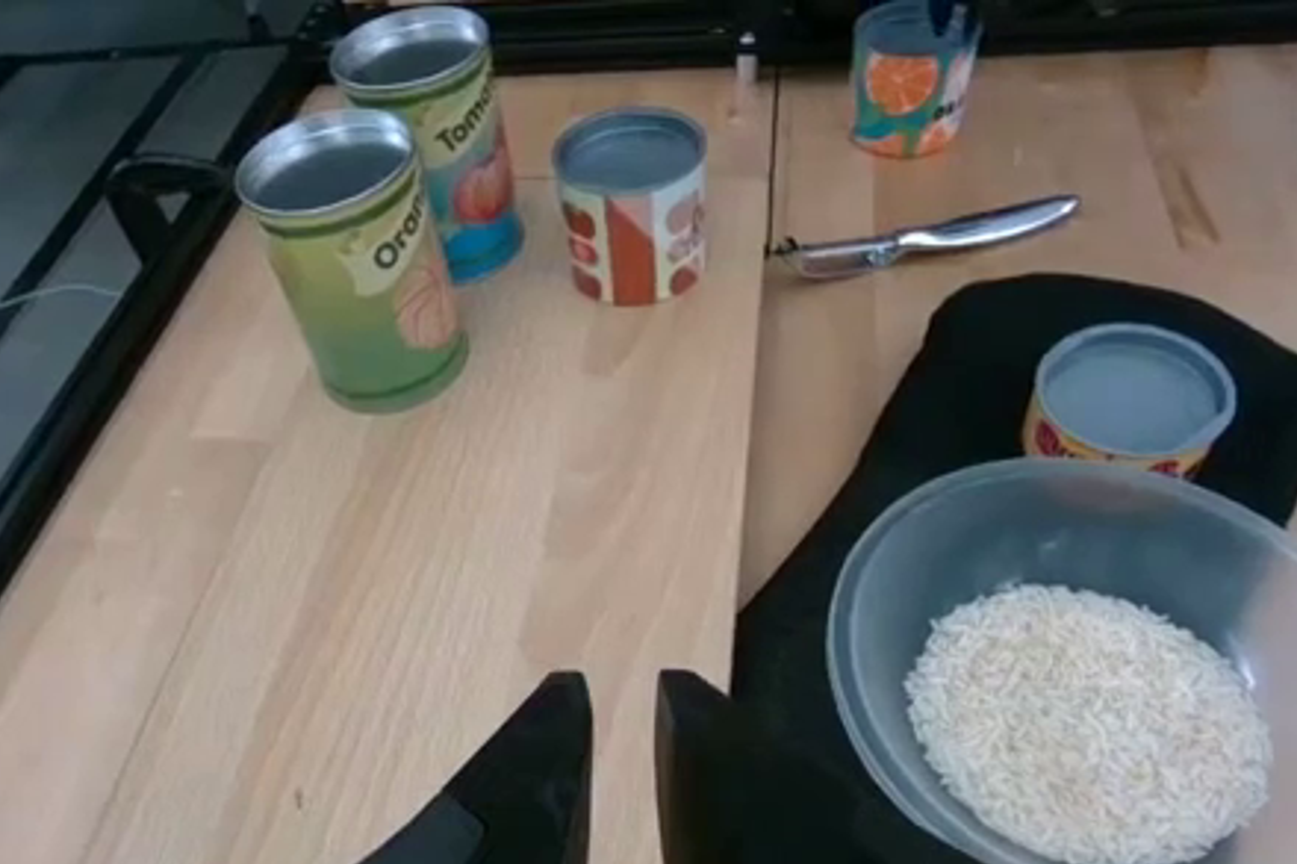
Longest dimension, the tomato can at (x=626, y=157) vs the green-labelled can at (x=331, y=193): which is greater?
=> the green-labelled can
The utensil at (x=835, y=260) and the tomato can at (x=626, y=157): distance?
=> 0.138 m
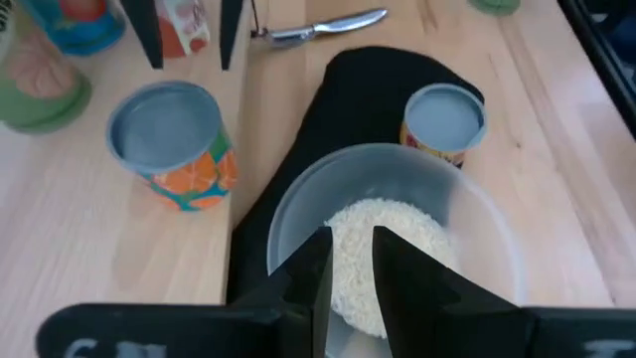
The bluish lid at (x=444, y=113) and the orange-and-teal printed tin can at (x=166, y=135): distance?
=> 0.212 m
